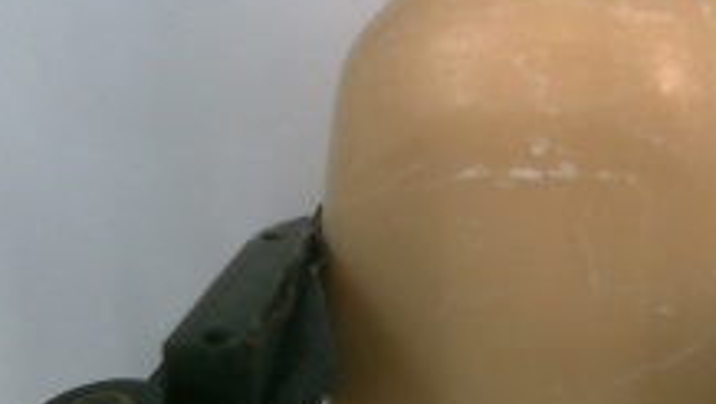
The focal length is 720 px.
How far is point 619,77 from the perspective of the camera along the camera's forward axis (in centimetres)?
7.1

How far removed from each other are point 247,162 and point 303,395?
0.337ft

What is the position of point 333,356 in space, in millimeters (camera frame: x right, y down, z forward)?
(-3, 19, 88)

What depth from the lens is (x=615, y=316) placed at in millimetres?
73

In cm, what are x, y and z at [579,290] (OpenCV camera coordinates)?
(2.4, 0.9, 7.3)

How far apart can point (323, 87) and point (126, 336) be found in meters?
0.077

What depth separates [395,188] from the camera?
79mm

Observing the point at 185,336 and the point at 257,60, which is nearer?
the point at 185,336

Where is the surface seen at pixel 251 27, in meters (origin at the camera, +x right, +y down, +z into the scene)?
(-0.024, -0.041, 0.175)

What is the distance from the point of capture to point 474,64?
0.243 ft

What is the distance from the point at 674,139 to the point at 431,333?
0.110 ft

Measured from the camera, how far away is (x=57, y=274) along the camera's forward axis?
7.16 inches

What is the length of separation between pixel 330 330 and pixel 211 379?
0.023m

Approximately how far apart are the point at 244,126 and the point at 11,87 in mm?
53

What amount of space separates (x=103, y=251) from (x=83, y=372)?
0.030 meters

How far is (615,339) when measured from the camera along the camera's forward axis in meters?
0.074

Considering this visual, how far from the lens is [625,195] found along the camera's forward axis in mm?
72

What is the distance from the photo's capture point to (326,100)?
0.576 ft

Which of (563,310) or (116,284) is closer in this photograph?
(563,310)

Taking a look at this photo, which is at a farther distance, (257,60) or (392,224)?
(257,60)

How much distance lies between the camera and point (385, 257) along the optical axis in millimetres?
81
